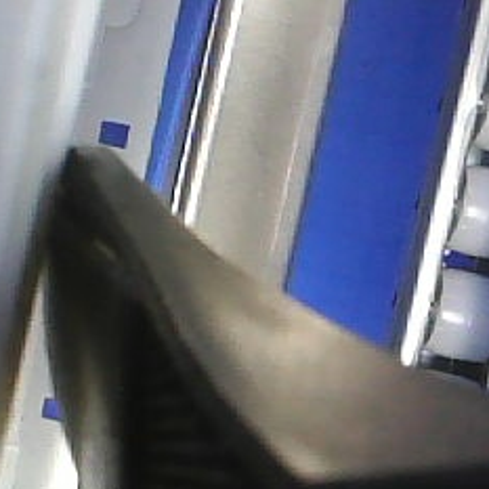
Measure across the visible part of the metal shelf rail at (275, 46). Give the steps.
True size ≈ 2.9 cm
Edges: (223, 35), (332, 59)
Apparent size = √((332 - 223)² + (59 - 35)²) = 112 px
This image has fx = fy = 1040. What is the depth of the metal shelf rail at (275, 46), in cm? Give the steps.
Distance from the camera = focal length · true size / apparent size = 1040 · 2.9 / 112 = 26.9 cm
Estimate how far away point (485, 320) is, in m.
0.321
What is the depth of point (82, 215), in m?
0.106
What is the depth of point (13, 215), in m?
0.099
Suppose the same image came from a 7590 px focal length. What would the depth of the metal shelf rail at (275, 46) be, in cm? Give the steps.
Distance from the camera = focal length · true size / apparent size = 7590 · 2.9 / 112 = 196.5 cm
